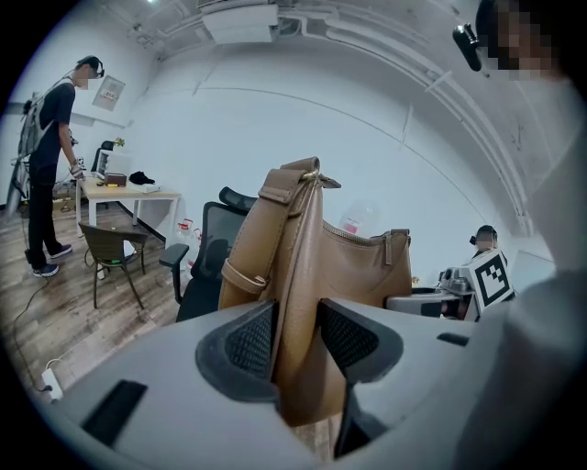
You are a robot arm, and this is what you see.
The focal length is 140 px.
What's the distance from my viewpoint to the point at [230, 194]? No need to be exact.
Somewhere near 97 centimetres.
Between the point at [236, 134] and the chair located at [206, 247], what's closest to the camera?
The closer one is the chair located at [206, 247].
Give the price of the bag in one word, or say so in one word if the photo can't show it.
Unknown
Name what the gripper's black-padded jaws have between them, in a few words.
A brown bag
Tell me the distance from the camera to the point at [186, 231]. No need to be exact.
Somewhere near 120 centimetres.
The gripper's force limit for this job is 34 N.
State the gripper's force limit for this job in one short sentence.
The gripper's force limit is 34 N.
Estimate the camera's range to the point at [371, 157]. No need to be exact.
Somewhere near 113 centimetres.
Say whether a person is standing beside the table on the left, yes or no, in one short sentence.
Yes, a person is standing beside the table.
